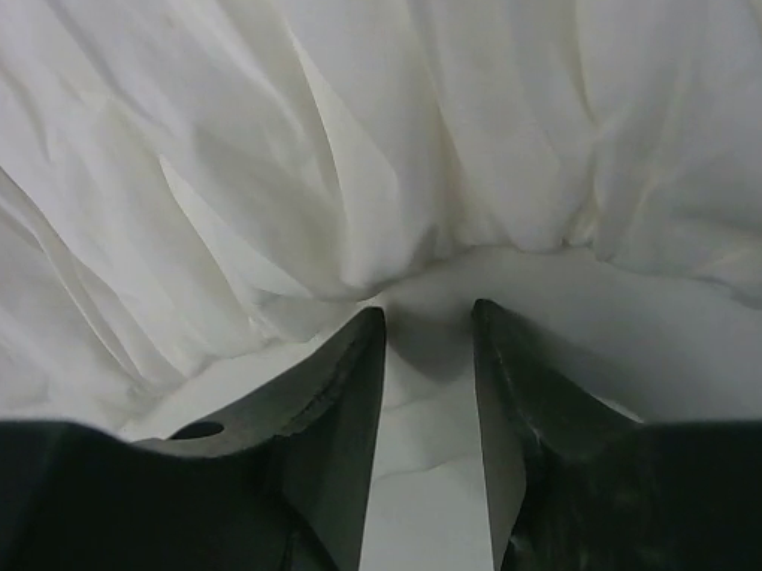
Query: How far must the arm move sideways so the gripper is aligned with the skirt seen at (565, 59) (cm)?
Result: right by 3.0 cm
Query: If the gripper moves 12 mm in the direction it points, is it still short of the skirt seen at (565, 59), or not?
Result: yes
